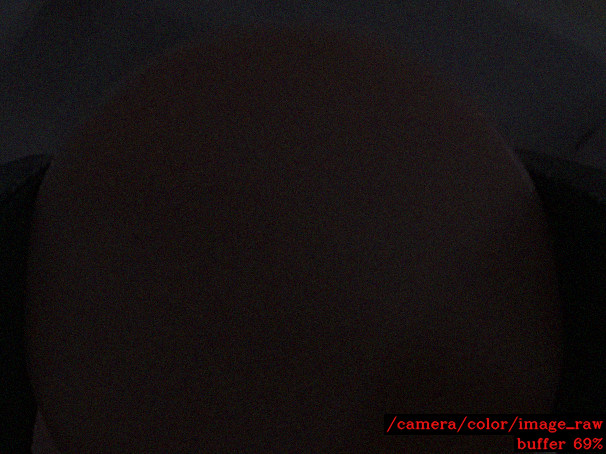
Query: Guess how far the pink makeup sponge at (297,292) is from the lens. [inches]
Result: approx. 3.1 in
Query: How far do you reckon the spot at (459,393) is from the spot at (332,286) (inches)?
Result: approx. 0.6 in
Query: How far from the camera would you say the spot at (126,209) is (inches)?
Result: approx. 3.2 in
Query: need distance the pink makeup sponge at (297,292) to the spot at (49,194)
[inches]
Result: approx. 1.0 in
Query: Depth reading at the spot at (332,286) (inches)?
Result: approx. 3.2 in
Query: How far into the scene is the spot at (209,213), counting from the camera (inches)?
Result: approx. 3.2 in
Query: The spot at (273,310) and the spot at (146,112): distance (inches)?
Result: approx. 0.9 in
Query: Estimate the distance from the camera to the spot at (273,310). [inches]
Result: approx. 3.1 in
